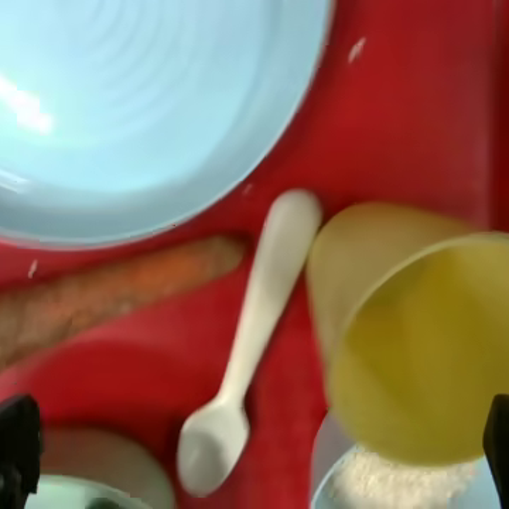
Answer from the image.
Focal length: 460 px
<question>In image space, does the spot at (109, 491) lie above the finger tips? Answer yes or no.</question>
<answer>No.</answer>
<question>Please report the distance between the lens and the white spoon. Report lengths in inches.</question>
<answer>8.8 inches.</answer>
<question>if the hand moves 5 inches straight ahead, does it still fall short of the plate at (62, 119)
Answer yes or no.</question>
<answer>No.</answer>
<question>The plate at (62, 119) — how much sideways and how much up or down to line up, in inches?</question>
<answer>Left 3.0 inches, up 1.7 inches.</answer>
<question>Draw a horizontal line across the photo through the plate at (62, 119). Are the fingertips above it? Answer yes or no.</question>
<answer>No.</answer>
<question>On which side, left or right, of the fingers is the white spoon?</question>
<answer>Left.</answer>
